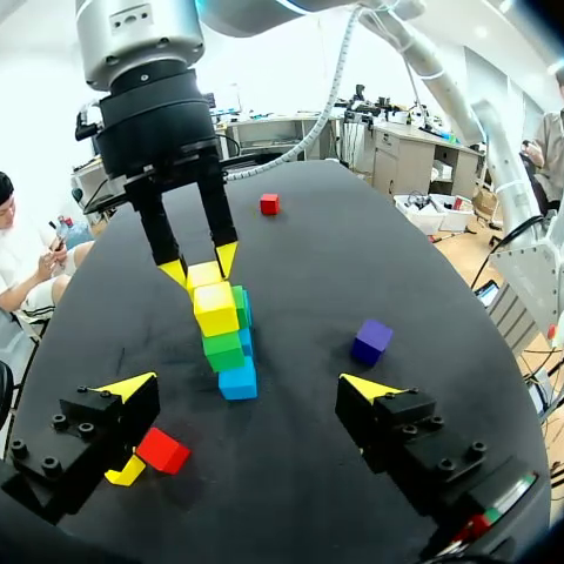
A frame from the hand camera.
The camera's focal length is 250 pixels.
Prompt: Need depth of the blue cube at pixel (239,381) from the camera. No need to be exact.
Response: 0.20 m

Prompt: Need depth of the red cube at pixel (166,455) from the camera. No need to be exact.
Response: 0.16 m

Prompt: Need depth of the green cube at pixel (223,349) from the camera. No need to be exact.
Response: 0.19 m

